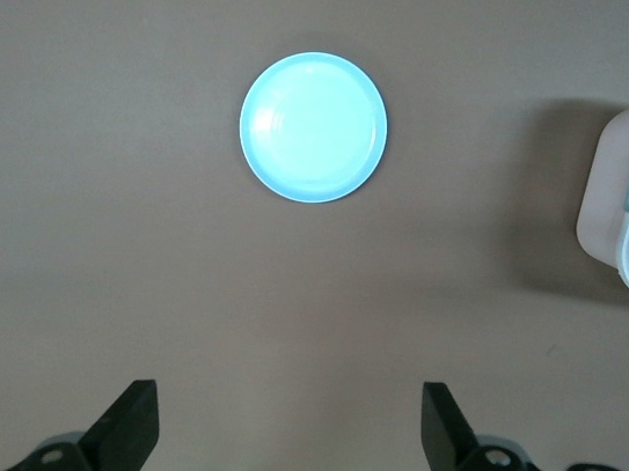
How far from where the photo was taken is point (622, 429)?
64.0 cm

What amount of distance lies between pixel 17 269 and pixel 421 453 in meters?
0.636

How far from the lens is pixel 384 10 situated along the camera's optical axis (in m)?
0.556

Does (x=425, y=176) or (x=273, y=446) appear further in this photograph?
(x=273, y=446)

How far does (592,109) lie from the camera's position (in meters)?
0.568

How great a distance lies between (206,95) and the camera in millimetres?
580

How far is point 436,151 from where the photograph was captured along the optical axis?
58.3cm

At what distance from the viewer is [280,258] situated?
613 millimetres

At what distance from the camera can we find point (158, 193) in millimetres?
603

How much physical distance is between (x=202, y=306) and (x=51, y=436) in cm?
31.7

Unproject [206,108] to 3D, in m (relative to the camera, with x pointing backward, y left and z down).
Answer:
(-0.583, 0.140, -0.165)

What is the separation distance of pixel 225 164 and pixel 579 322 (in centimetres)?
53.1

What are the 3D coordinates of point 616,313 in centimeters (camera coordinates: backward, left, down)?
(-61.2, -41.8, 10.7)

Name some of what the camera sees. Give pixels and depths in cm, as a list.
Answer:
- light blue plate [314, 127]: 57.6 cm

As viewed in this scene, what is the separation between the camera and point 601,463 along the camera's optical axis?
0.650 metres

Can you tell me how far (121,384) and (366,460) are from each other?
0.378 m

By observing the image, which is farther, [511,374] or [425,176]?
[511,374]

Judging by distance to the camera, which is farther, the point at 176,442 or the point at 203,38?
the point at 176,442
